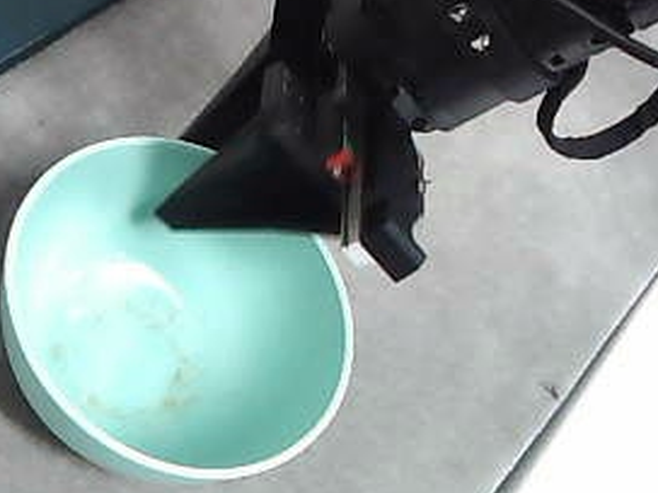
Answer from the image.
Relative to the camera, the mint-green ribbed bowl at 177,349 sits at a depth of 40 cm.
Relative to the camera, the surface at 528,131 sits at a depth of 56 cm.
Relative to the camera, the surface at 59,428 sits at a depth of 33 cm.
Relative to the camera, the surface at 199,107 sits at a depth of 46 cm.
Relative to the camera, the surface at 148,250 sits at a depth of 40 cm.
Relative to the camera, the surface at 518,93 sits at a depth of 33 cm.
